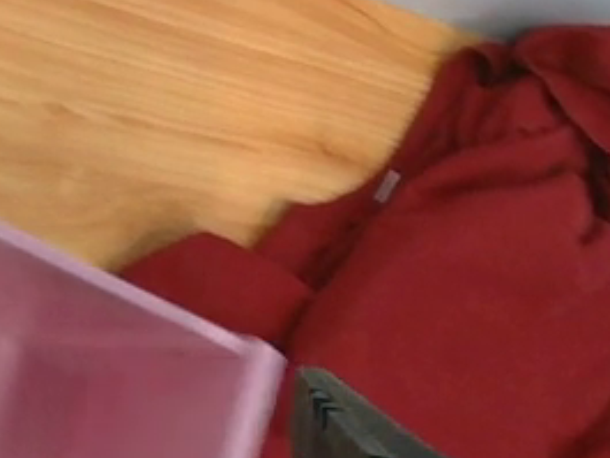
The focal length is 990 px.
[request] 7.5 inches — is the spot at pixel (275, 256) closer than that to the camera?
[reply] Nope
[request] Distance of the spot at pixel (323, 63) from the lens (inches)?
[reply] 20.0 inches
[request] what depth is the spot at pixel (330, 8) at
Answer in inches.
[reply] 20.3 inches
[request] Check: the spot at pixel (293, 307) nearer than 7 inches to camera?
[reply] Nope
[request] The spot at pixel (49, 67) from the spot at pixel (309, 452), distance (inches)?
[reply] 12.6 inches
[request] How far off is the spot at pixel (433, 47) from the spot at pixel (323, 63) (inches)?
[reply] 3.0 inches
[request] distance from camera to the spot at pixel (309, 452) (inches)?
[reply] 5.2 inches
